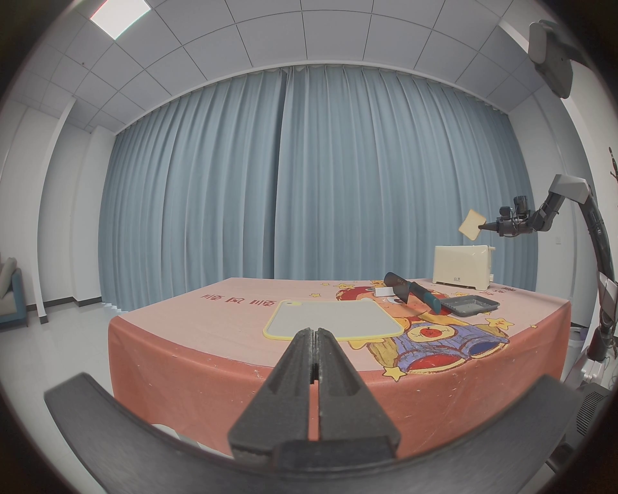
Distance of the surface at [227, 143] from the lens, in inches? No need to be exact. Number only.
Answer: 50
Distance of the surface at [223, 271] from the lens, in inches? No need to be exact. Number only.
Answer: 50
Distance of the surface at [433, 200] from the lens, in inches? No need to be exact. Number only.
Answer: 46
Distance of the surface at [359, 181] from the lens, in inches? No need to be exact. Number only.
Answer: 47
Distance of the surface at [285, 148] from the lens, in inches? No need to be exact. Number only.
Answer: 48
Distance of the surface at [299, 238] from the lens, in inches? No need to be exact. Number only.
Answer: 48
